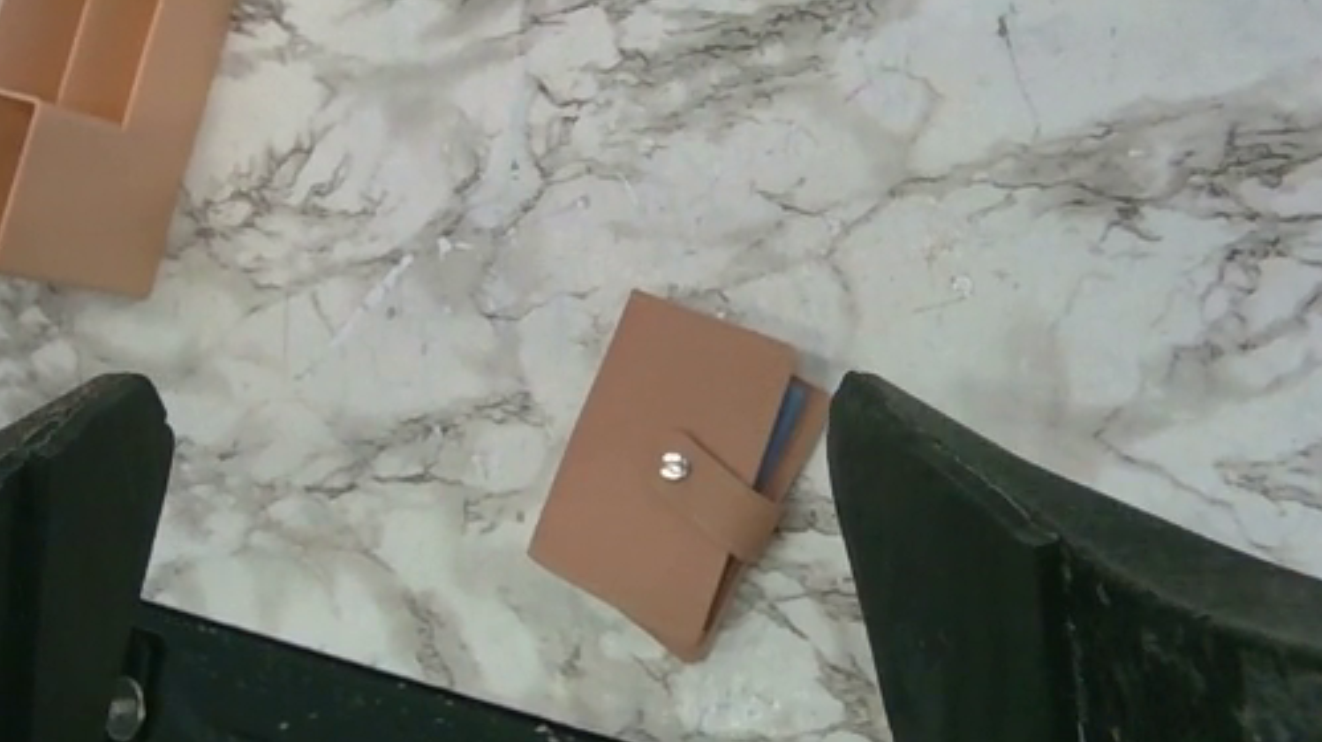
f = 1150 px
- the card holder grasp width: 7.9 cm.
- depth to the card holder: 38.6 cm.
